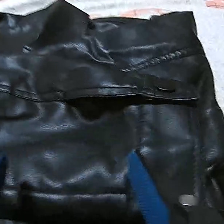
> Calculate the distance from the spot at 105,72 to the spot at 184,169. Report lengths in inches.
3.7 inches
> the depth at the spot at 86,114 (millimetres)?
166 millimetres
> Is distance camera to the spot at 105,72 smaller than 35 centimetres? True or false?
true
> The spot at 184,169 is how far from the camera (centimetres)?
13.7 centimetres
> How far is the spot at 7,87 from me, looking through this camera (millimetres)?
177 millimetres
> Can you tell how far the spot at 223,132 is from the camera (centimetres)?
15.0 centimetres
